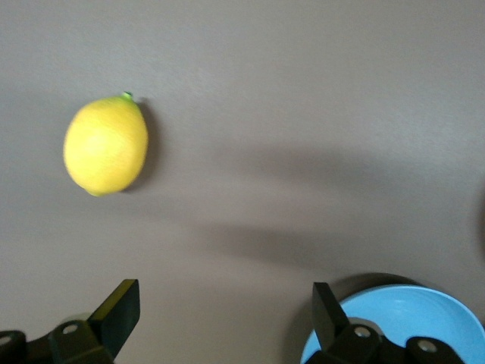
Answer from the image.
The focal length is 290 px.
1. By how much should the gripper move forward to bring its tips level with the lemon? No need to be exact. Tell me briefly.
Still 3 in.
2. does the tool need to go right to center on the lemon
no
3. am i left of the blue plate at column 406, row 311
yes
4. What's the along-axis gap between the gripper tips and the blue plate? No need to be exact. Tell me briefly.
6 in or so.
